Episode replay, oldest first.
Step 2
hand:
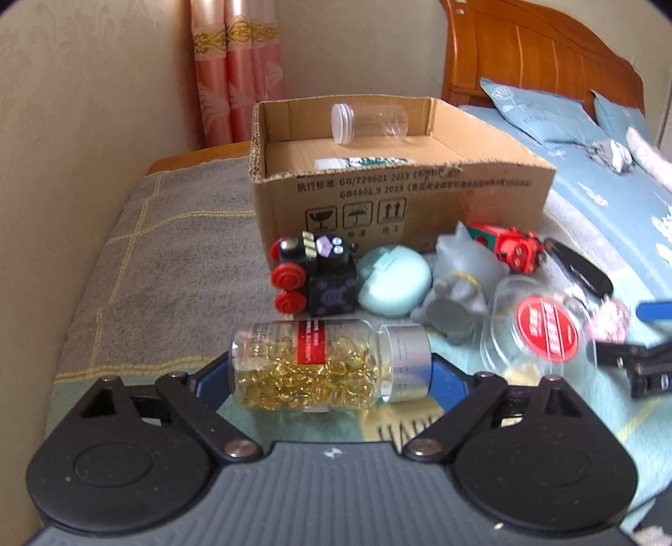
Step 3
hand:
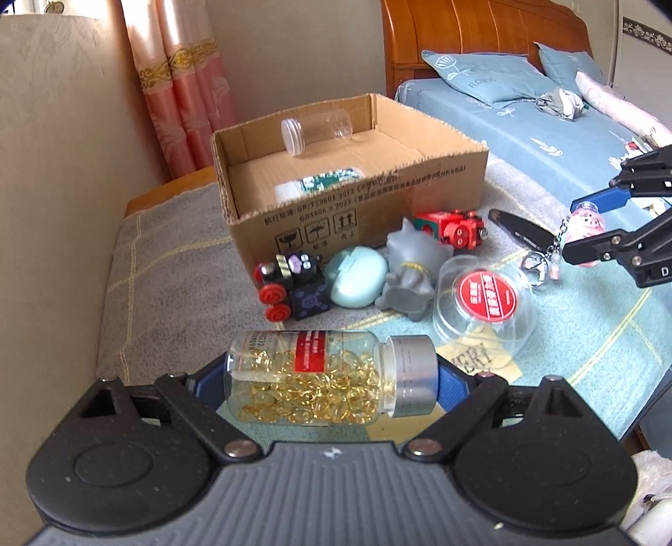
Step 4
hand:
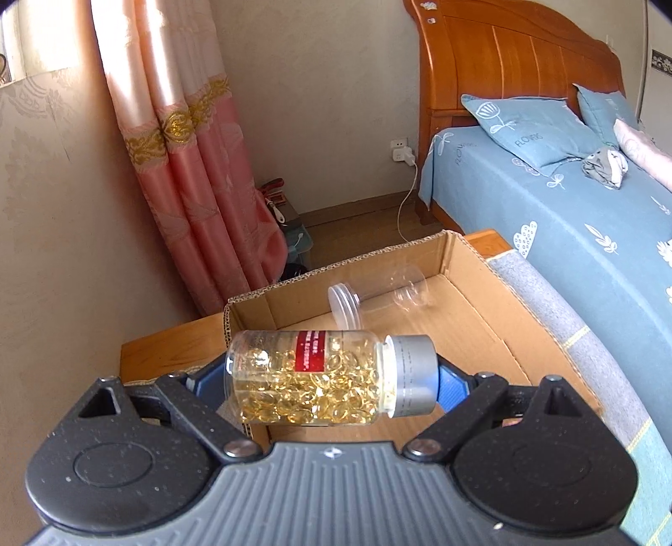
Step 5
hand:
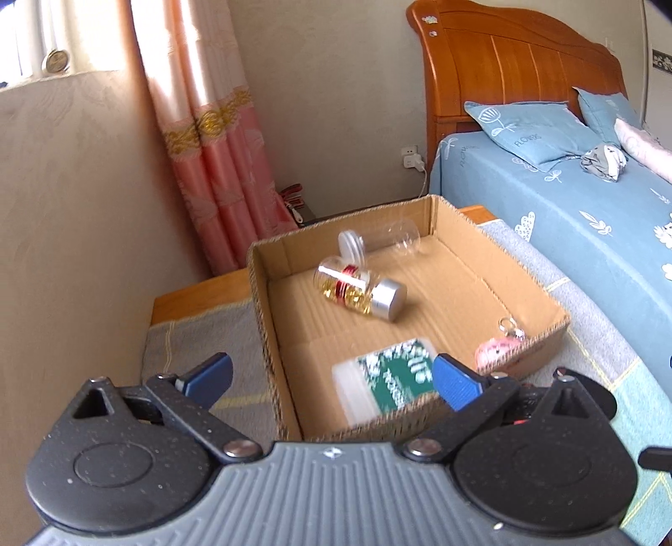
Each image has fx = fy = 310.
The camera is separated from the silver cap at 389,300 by 29 centimetres.
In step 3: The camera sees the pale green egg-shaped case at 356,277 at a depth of 24 centimetres.
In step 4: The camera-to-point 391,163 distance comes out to 132 centimetres.
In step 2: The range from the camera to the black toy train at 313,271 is 17 centimetres.
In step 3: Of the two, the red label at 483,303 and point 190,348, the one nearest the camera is the red label at 483,303.
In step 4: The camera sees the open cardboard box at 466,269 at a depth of 32 centimetres.
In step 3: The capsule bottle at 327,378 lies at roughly 11 centimetres from the camera.
